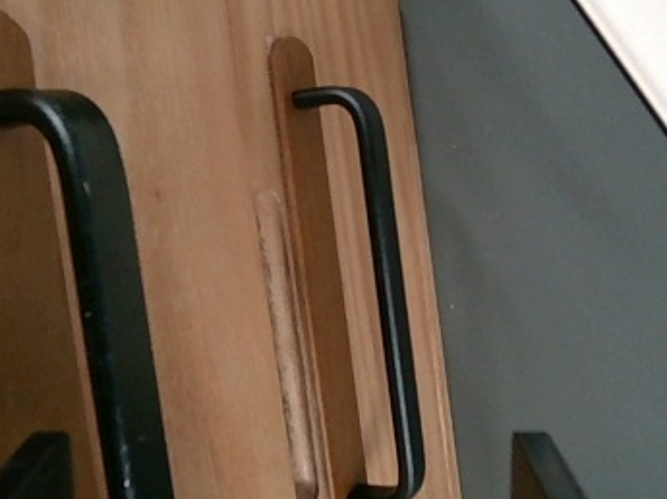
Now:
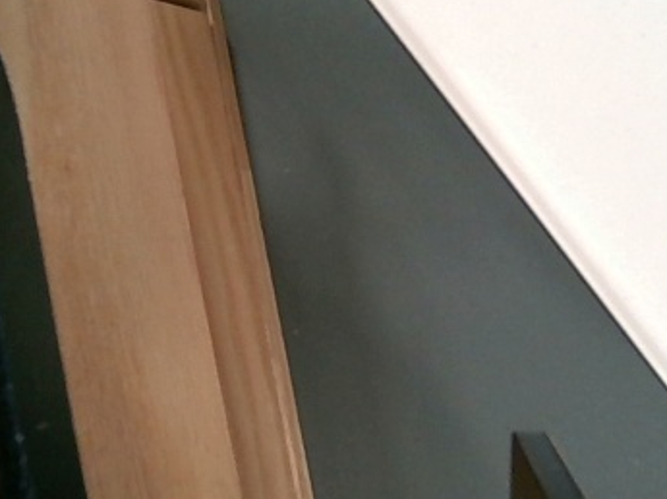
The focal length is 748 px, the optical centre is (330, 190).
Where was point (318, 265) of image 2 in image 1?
[480, 243]
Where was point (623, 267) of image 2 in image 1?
out of view
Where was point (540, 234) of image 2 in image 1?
out of view
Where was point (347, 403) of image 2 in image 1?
[500, 380]
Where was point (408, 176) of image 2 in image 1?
[586, 162]
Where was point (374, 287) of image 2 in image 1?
[539, 269]
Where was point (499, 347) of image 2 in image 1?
out of view
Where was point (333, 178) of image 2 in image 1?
[504, 158]
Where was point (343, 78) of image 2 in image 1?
[523, 57]
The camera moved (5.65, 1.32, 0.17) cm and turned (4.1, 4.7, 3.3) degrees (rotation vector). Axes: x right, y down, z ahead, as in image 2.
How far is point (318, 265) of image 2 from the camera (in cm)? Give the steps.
Same point in image 1: (480, 243)
Lens distortion: small
With the camera's turn undone = (480, 243) rotated by (-4.1, -4.7, -3.3) degrees = (422, 289)
Disparity in x = 422 - 318 = 104 px
Pixels from centre = 422 - 330 = 92 px
Depth = (focal length · move right - pixels from centre · move ahead) / disparity = (748 · 5.65 - 92 · 0.17) / 104 = (4226.2 - 15.64) / 104 = 4210.56 / 104 = 40.5 cm
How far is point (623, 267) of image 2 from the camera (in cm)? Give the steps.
Same point in image 1: out of view, so can't triangulate
Depth by eye ≈ 33.7 cm
